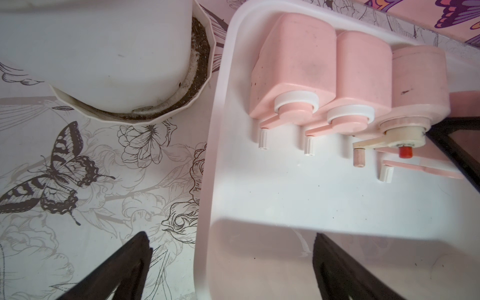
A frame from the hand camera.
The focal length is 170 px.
Q1. how far ahead along the gripper direction is the white tray at (277,195)
(Unit: centimetres) A rough figure will do. Write numbers in words.
A1. Eight centimetres

Q2. is the white tray at (277,195) more right than the gripper fingers
(yes/no)
A2. Yes

